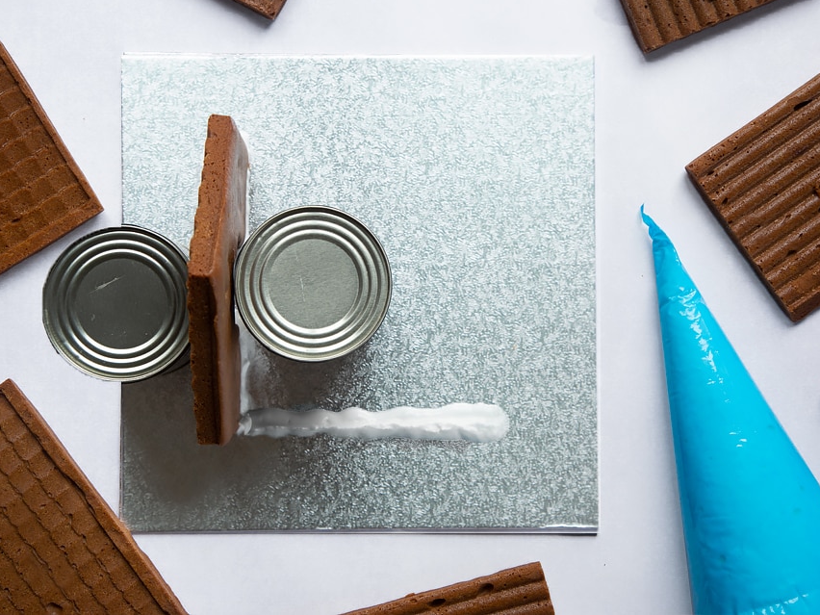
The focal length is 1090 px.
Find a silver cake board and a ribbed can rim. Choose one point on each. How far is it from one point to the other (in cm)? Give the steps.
Silver cake board: pixel (451, 286), depth ≈ 59.2 cm
Ribbed can rim: pixel (124, 308), depth ≈ 53.1 cm
Offset in the image plane ≈ 16.5 cm
Depth offset = 59.2 - 53.1 = 6.1 cm
Straight-line distance = √(offset in the image plane² + depth offset²) = √(16.5² + 6.1²) = 17.6 cm
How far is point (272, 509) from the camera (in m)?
0.591
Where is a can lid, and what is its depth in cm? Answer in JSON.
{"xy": [313, 283], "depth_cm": 52.6}
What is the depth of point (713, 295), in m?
0.602
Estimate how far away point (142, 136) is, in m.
0.597
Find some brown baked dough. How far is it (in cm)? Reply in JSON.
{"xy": [217, 283], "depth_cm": 47.4}
